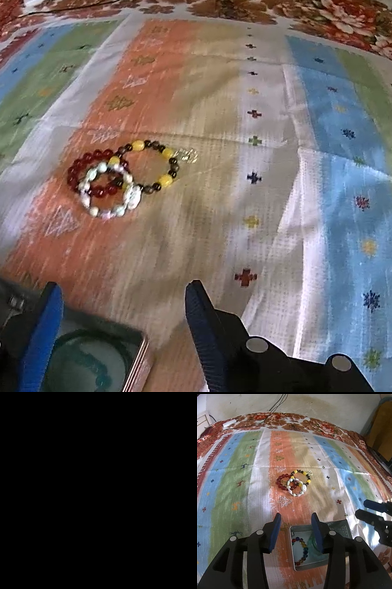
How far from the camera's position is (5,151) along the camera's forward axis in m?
0.339

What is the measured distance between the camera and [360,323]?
0.753 feet

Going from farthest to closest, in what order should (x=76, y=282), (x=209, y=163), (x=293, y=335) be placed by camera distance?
1. (x=209, y=163)
2. (x=76, y=282)
3. (x=293, y=335)

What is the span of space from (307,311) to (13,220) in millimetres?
311

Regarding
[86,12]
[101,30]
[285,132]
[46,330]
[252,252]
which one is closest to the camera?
[46,330]

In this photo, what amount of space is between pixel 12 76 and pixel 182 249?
1.634ft

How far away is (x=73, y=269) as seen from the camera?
25.2 centimetres

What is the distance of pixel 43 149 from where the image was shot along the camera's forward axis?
0.343m

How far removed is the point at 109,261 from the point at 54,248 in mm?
60

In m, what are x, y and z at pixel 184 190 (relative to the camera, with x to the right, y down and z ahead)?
(-0.012, -0.006, 0.312)

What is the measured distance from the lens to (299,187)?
0.316 meters

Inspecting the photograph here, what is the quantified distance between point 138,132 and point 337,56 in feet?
1.622

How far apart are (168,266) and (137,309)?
4.8 centimetres

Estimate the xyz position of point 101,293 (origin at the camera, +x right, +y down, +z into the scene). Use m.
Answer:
(-0.081, 0.085, 0.238)

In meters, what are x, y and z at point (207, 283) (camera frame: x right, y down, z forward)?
(0.012, 0.075, 0.251)

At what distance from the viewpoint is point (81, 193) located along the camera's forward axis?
0.966 ft

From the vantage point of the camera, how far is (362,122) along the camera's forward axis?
403mm

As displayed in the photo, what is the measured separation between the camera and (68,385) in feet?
0.603

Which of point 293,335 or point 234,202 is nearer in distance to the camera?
point 293,335

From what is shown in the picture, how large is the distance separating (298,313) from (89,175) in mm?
248

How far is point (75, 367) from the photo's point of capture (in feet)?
0.636

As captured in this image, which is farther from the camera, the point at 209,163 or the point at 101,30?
the point at 101,30

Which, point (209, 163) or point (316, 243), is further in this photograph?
point (209, 163)
